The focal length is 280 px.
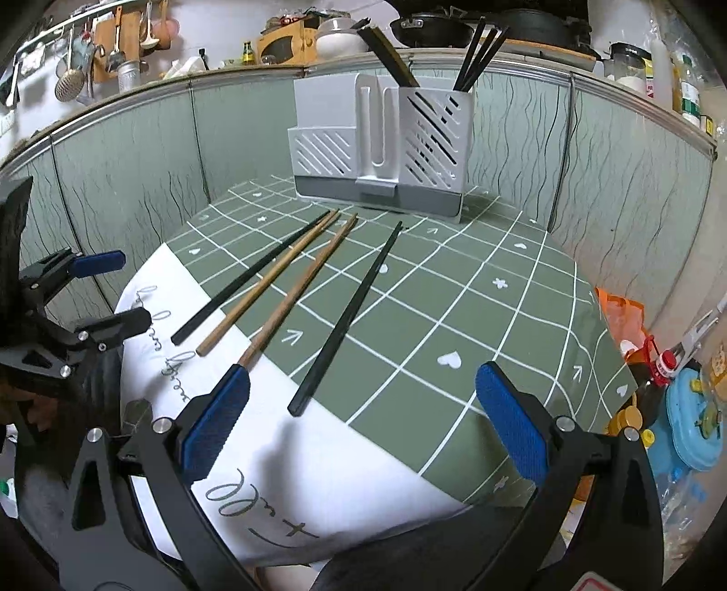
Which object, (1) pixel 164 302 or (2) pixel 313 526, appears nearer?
(2) pixel 313 526

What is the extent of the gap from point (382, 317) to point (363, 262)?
7.4 cm

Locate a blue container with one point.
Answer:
(690, 421)

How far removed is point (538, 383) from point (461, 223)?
9.12 inches

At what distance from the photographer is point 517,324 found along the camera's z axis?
189mm

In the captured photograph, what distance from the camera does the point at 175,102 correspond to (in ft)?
1.74

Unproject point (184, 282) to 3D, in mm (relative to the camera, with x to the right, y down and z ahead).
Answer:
(-178, -8, 242)

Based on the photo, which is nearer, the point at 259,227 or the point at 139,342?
the point at 139,342

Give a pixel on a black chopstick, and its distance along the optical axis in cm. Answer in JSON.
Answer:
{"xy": [348, 321], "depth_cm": 19.9}

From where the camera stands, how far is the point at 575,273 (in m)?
0.24

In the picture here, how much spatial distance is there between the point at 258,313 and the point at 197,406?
137 millimetres

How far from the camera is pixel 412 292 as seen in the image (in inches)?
8.78

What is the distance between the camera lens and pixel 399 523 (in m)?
0.10

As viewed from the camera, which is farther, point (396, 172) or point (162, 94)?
point (162, 94)

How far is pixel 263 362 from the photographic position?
17.3 cm

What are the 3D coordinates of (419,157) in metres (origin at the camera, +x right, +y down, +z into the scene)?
(0.069, -0.154, 0.295)

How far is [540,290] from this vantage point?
0.22 m

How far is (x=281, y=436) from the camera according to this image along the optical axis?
0.13 meters

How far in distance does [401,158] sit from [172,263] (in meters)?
0.30
